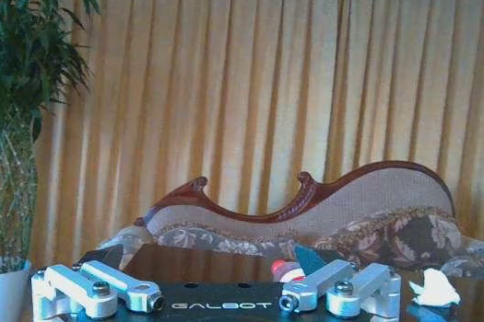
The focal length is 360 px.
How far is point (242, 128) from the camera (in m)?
2.49
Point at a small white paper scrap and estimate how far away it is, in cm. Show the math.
Location: (439, 293)
Endpoints: (411, 287), (453, 287)
Size in the image = 453 - 411 = 42 px
True size: about 6.8 cm
Distance = focal length * true size / size in the image = 360 * 6.8 / 42 = 58.3 cm
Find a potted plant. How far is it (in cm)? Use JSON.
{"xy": [6, 34], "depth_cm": 173.0}
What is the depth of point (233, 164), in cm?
250.7
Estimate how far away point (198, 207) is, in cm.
196.3
